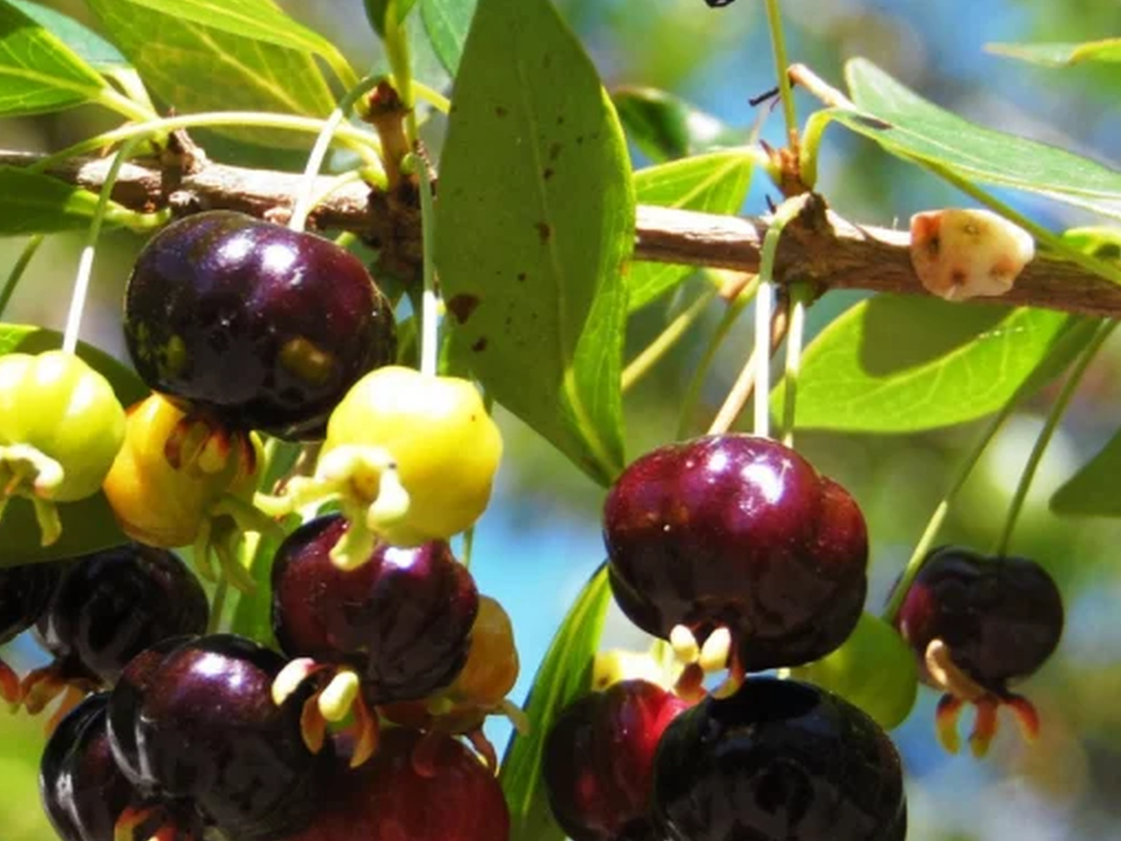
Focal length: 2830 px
Input: Depth to the dark purple fruit @ (254,323), please.
A. 21.3 centimeters B. 7.7 centimeters C. 15.1 centimeters D. 10.8 centimeters
Output: A
Input: What's the camera depth reading for the fruit stem @ (947,504)?
A. 59.1 centimeters B. 27.1 centimeters
Output: B
Input: Where along the depth axis is the slender stalk @ (219,122), counting from the camera?
A. 25.3 centimeters B. 16.1 centimeters C. 39.8 centimeters D. 62.5 centimeters
Output: A
Input: How far away from the viewer does the surface at (387,780) sit?
A. 39.2 centimeters B. 22.6 centimeters
Output: B
Input: Distance of the surface at (711,784) from the lens?
A. 87.3 centimeters B. 55.2 centimeters C. 34.9 centimeters D. 22.0 centimeters
Output: D
Input: How far from the camera would you say the surface at (550,43) is?
A. 3.1 centimeters B. 5.9 centimeters C. 21.4 centimeters D. 11.2 centimeters
Output: C
